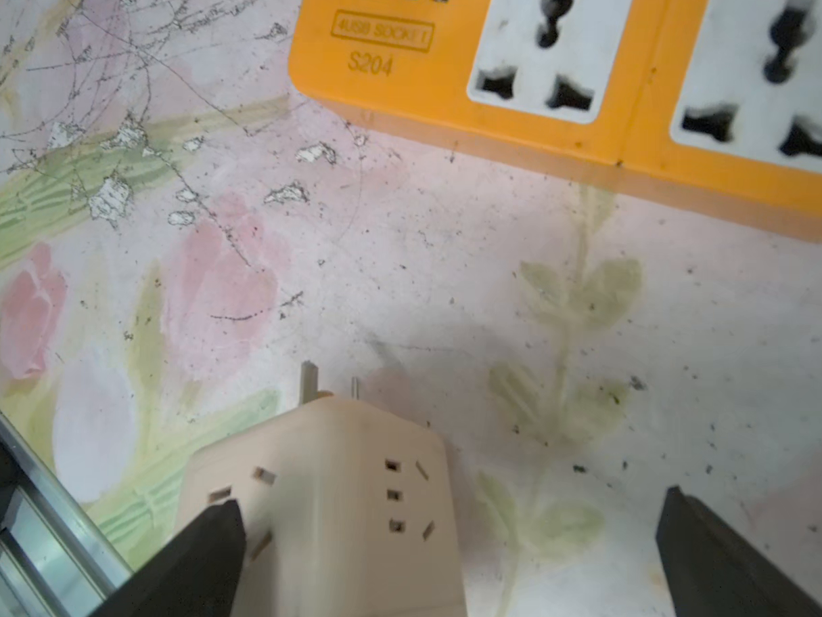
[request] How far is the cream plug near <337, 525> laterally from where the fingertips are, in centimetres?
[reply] left by 2.2 cm
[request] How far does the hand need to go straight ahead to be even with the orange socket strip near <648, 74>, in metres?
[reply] about 0.048 m
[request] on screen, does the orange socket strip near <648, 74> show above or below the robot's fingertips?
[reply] above
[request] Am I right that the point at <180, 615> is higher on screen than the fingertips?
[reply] no
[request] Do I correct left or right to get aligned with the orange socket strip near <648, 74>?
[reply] right
